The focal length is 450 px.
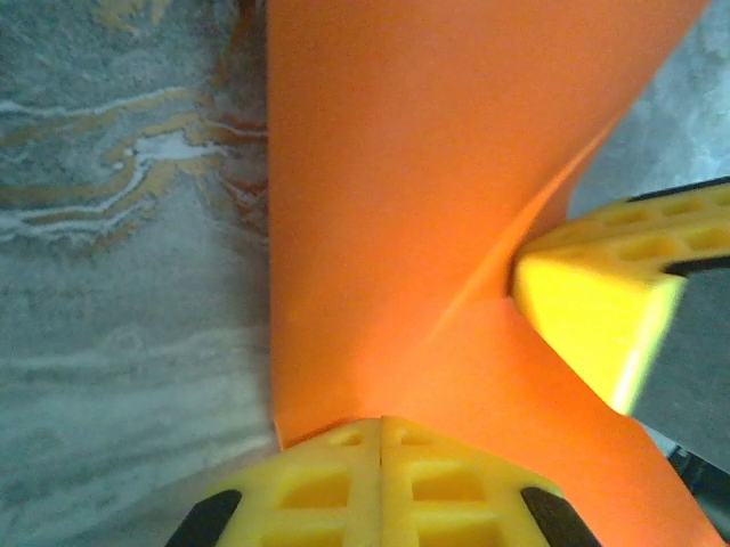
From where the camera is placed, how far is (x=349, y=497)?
0.202ft

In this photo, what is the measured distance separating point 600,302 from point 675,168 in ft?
0.375

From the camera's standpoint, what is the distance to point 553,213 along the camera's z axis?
0.120 m

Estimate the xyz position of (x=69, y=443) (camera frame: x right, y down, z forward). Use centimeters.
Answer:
(-4.2, 2.3, 6.1)

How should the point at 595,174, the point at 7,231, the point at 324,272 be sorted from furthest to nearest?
the point at 595,174 → the point at 324,272 → the point at 7,231

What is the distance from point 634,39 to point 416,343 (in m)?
0.105

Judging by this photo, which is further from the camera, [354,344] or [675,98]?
[675,98]

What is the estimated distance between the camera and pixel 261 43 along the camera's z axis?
0.061 meters

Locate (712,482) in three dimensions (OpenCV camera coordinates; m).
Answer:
(0.260, 0.159, 0.338)

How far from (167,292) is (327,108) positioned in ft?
0.118

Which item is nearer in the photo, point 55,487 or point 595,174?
point 55,487

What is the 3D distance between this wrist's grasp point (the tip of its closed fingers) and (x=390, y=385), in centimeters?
1.2

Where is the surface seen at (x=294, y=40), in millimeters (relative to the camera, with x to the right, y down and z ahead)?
(-11, -33, 62)

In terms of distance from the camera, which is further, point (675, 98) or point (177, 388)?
point (675, 98)

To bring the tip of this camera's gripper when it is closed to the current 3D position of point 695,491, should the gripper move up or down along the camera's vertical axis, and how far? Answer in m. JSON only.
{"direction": "down", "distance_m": 0.134}

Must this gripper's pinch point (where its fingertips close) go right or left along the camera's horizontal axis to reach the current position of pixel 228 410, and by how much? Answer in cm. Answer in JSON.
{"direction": "left", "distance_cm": 2.5}

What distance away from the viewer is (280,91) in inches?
2.51

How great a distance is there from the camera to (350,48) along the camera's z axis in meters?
0.067

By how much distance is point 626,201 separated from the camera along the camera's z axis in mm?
123

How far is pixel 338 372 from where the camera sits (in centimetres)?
8.5

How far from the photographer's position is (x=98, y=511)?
6.7 centimetres

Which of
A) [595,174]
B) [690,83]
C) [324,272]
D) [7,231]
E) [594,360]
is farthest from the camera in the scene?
[690,83]

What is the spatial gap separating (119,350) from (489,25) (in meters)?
0.084

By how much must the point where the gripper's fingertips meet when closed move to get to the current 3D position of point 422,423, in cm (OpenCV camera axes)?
(1.0, -0.1, 0.8)

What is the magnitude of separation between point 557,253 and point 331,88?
0.226 feet

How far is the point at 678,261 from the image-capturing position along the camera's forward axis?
3.45 inches
